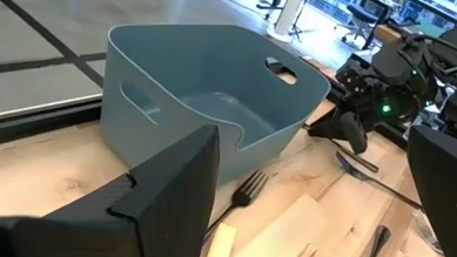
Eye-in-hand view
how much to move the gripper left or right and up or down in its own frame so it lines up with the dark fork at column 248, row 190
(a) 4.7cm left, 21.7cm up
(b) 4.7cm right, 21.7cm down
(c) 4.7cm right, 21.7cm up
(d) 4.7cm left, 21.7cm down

d

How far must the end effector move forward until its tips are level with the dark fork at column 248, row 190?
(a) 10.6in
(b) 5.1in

a

